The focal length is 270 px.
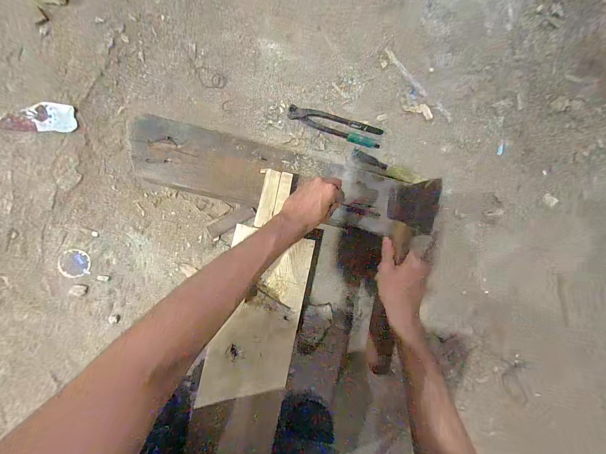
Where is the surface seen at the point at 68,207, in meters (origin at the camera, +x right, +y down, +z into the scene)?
(-0.449, -0.037, 0.522)

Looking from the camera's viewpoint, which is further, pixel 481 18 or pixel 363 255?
pixel 481 18

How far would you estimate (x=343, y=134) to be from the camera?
0.61m

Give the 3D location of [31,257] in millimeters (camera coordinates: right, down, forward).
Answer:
(-510, 57, 512)

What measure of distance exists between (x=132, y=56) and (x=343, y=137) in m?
0.46

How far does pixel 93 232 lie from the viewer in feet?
1.73

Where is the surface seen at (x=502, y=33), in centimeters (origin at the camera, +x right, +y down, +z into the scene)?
(50.6, -49.2, 69.3)

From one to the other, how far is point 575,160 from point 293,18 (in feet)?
2.52

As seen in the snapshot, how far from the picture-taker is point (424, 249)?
645 mm

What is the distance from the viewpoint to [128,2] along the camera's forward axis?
542 mm

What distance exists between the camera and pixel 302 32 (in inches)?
23.78

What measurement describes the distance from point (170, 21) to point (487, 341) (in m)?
0.98

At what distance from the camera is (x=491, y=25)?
0.69m

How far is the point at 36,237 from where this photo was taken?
0.51m

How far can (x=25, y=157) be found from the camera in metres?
0.50

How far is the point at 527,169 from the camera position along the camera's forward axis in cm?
68.3

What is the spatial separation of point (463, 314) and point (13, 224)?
942 mm

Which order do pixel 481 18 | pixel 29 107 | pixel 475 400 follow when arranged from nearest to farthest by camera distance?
pixel 29 107, pixel 475 400, pixel 481 18

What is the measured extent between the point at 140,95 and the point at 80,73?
0.353 feet

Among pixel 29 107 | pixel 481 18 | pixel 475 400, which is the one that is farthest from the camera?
pixel 481 18

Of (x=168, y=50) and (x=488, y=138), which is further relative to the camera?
(x=488, y=138)

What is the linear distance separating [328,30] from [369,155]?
0.30 metres

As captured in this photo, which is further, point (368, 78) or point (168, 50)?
point (368, 78)
